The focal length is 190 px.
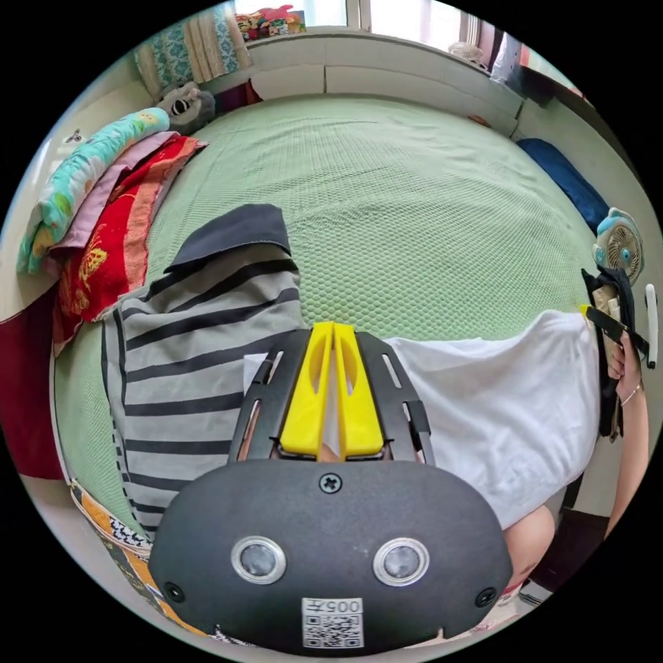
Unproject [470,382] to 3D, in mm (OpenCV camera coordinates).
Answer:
(143, 49, 171)

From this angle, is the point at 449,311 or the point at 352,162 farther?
the point at 352,162

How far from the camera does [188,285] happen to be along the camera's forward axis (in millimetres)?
153

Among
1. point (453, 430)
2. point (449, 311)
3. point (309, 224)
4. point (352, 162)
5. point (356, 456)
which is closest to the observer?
point (356, 456)

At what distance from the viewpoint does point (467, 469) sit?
154 millimetres

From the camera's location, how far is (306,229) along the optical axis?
8.56 inches

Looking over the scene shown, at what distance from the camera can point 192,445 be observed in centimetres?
12.4

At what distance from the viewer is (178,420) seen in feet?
0.421

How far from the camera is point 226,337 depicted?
0.477 ft

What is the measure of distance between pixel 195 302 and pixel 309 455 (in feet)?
0.560

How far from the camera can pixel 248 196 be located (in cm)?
25.3

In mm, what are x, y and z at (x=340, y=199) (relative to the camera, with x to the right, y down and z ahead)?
(9, -190, 232)

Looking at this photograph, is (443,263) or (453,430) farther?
(443,263)

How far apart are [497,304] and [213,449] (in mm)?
344

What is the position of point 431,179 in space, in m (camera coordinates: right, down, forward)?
(0.175, -0.278, 0.253)

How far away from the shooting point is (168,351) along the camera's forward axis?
0.464 feet

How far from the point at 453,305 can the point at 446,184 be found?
0.257 metres

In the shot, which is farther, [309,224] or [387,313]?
[309,224]

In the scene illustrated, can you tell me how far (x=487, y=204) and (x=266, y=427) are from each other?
1.497 feet

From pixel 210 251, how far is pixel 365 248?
0.163 m

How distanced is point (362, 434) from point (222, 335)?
13.6 cm

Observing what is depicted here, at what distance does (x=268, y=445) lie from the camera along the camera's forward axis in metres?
0.060

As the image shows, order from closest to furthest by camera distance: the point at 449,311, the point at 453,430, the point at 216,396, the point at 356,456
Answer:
the point at 356,456, the point at 216,396, the point at 453,430, the point at 449,311
